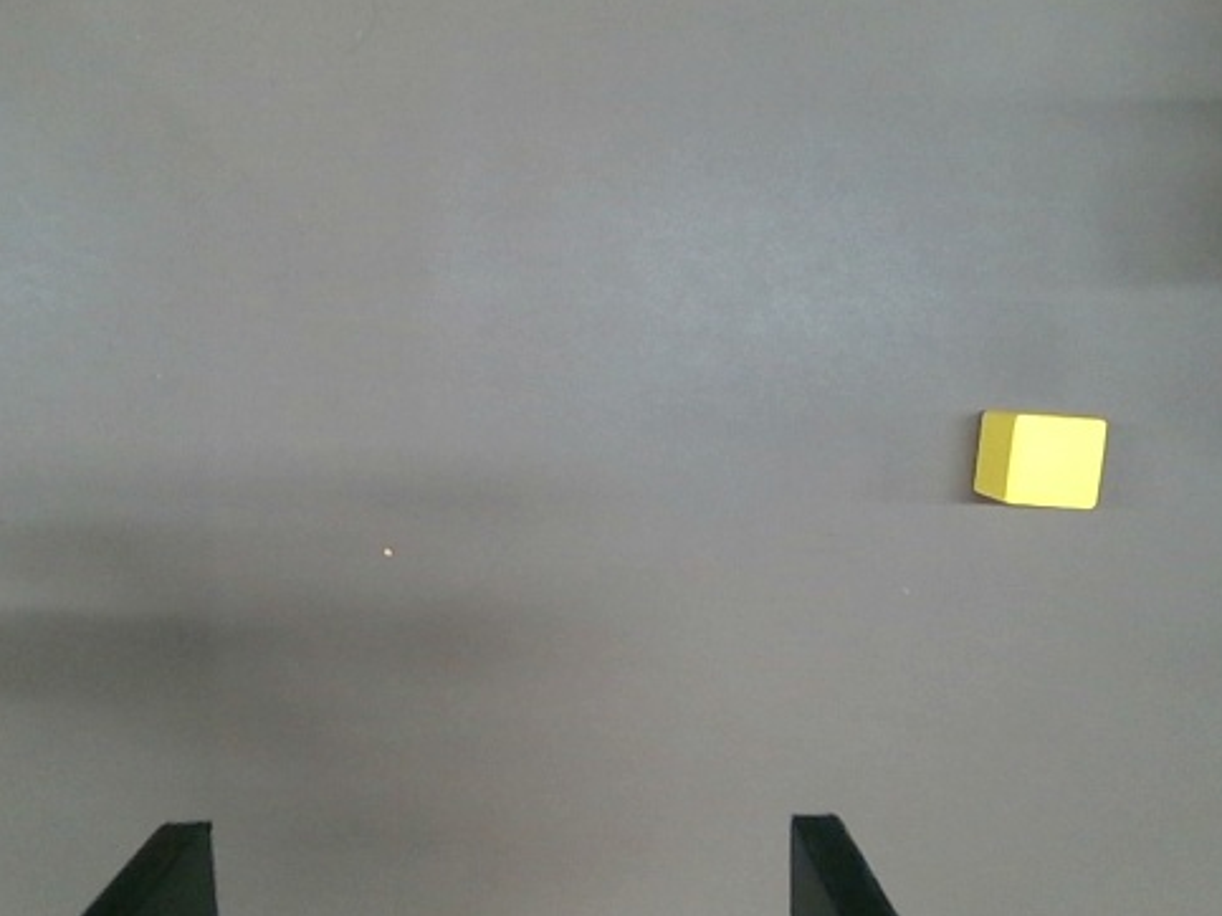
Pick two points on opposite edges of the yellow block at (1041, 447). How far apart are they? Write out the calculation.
True span ≈ 4.8 cm
Opposite edges: (1036, 503), (1044, 415)
Span in the image = sqrt((1044 - 1036)^2 + (503 - 415)^2) = 88 px
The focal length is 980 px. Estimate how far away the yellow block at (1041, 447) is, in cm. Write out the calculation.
Depth = focal length * true span / span in the image = 980 * 4.8 / 88 = 53.5 cm
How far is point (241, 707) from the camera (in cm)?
61.1
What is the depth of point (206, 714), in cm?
61.3
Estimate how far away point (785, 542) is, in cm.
58.7
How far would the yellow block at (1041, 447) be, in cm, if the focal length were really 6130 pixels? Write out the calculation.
Depth = focal length * true span / span in the image = 6130 * 4.8 / 88 = 334.4 cm
